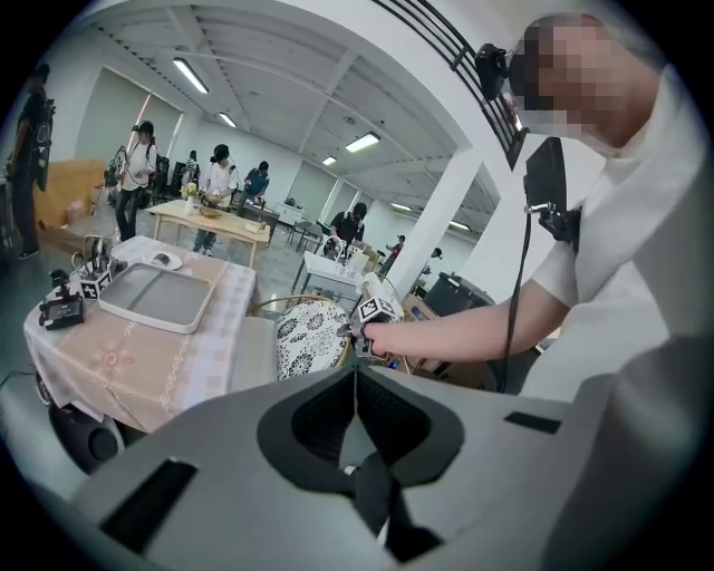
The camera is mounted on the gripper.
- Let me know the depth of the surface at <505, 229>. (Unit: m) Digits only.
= 1.67
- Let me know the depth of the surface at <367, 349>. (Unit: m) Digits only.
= 0.42
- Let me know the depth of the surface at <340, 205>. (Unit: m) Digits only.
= 5.64
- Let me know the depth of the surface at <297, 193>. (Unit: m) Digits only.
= 5.47
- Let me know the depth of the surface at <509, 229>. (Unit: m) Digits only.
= 1.63
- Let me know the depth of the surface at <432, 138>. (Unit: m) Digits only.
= 1.85
